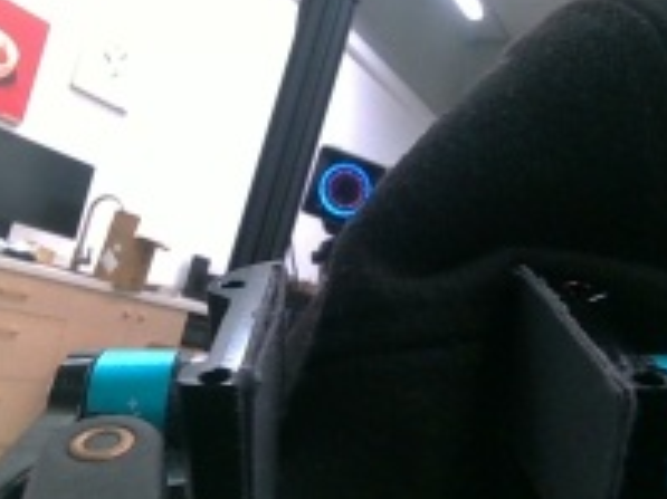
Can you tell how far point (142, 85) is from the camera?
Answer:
160.1 in
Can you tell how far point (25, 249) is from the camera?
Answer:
127.3 in
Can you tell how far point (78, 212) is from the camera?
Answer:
140.3 in
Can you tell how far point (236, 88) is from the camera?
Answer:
186.8 in
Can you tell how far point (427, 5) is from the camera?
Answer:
241.2 in
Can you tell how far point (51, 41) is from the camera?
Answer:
139.3 in
